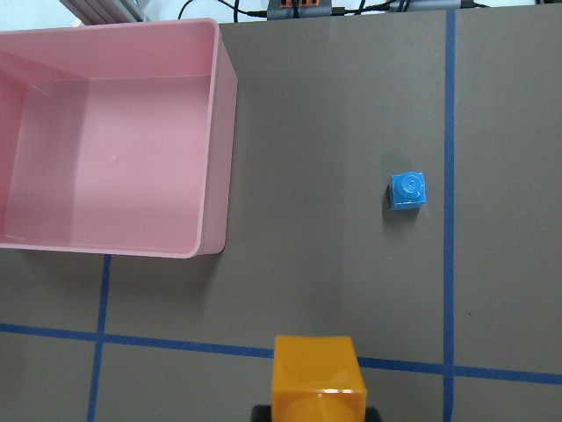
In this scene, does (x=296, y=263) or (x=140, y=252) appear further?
(x=296, y=263)

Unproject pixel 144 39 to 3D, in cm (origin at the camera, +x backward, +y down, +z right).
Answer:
(-44.5, -18.7, -15.1)

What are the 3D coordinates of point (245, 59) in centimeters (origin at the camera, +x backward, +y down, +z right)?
(-50.6, -18.7, -4.6)

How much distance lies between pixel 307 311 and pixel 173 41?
33.1 cm

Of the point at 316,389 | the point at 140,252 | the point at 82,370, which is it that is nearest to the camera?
the point at 316,389

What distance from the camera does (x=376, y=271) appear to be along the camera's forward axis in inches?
17.32

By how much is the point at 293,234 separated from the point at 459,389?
23.1 centimetres

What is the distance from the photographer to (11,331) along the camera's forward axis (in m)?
0.504

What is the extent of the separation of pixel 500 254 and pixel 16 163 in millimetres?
602

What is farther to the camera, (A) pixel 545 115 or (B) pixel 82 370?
(B) pixel 82 370

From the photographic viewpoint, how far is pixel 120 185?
0.507m

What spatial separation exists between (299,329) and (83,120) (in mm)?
383

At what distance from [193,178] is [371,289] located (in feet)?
0.804

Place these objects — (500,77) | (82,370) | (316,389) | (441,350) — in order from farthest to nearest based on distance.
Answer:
(82,370)
(500,77)
(441,350)
(316,389)

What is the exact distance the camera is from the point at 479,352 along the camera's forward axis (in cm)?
41.0

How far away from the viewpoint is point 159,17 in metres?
0.667

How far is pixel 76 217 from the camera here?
0.511 meters

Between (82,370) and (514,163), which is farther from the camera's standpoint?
(82,370)

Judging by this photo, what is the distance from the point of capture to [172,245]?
484 mm

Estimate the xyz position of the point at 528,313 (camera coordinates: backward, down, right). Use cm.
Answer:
(-40.8, 10.4, 24.8)

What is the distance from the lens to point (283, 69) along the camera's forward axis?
495 millimetres

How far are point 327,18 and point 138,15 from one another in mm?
233

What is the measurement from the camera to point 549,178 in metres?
0.424
